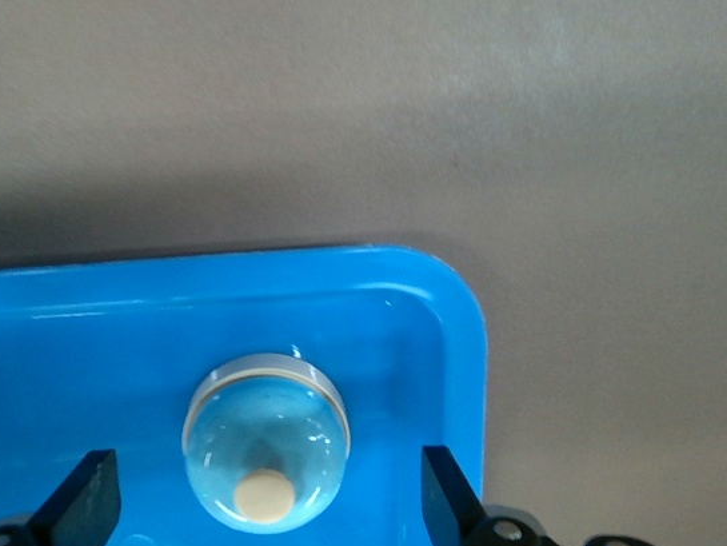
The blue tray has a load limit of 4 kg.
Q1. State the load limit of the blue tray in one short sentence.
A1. The blue tray's load limit is 4 kg.

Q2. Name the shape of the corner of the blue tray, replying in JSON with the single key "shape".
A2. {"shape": "rounded"}

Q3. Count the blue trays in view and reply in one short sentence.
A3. There is one blue tray in view.

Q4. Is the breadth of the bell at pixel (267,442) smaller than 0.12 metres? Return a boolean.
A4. true

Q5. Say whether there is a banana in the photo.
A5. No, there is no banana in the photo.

